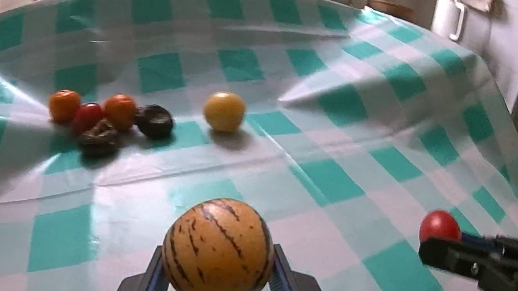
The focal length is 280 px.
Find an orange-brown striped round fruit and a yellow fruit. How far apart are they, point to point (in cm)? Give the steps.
Orange-brown striped round fruit: at (217, 254), depth: about 9.2 cm
Yellow fruit: at (224, 111), depth: about 27.4 cm
Gap across the image: about 9.9 cm
Depth gap = 27.4 - 9.2 = 18.2 cm
Distance = sqrt(gap across the image^2 + depth gap^2) = sqrt(9.9^2 + 18.2^2) = 20.7 cm
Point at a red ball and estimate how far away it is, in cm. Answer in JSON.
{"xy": [439, 225], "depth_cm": 12.4}
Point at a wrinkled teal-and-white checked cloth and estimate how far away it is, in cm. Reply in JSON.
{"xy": [310, 169], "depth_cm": 25.3}
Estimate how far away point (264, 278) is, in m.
0.10
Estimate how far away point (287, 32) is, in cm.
39.4
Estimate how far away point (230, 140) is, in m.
0.28
